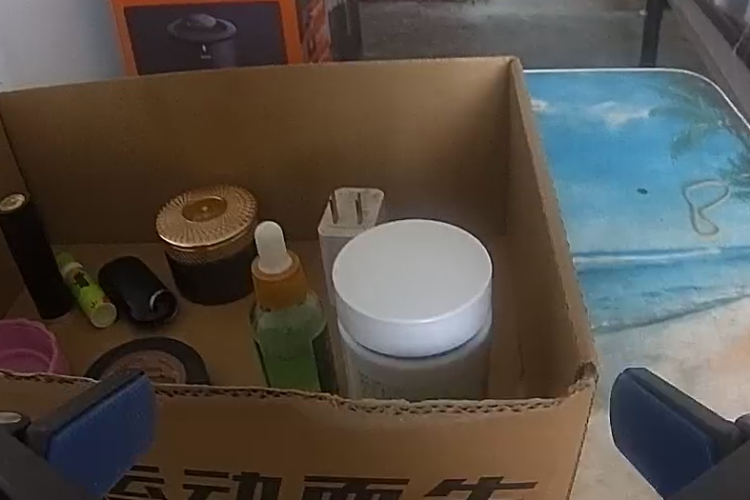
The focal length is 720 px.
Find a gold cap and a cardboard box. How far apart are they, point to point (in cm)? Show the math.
Gold cap: pixel (208, 224), depth ≈ 35.6 cm
Cardboard box: pixel (250, 470), depth ≈ 20.3 cm
Gap in the image plane ≈ 8.6 cm
Depth gap = 35.6 - 20.3 = 15.3 cm
Total distance = sqrt(gap in the image plane^2 + depth gap^2) = sqrt(8.6^2 + 15.3^2) = 17.6 cm
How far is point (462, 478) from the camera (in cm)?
19.8
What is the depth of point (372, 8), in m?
2.012
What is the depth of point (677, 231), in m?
0.394
